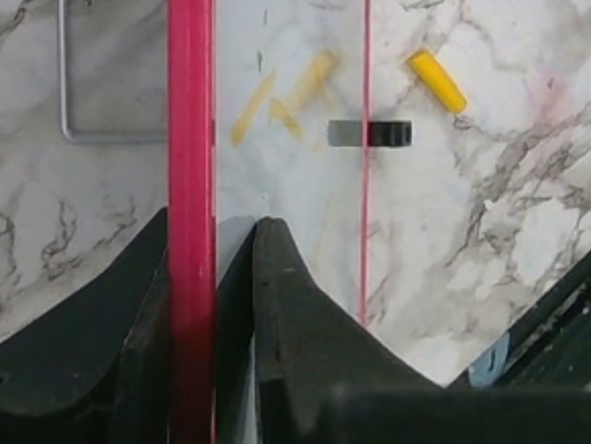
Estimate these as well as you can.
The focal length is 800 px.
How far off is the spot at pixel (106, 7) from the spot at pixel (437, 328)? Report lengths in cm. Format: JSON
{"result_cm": 25.4}

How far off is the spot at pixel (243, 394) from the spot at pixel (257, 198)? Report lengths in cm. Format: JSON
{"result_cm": 3.5}

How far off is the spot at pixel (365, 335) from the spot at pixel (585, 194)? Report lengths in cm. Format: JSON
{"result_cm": 44.5}

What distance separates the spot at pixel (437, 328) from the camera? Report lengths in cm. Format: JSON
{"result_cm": 46.3}

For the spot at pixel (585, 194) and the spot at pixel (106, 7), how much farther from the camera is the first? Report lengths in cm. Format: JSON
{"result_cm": 15.8}

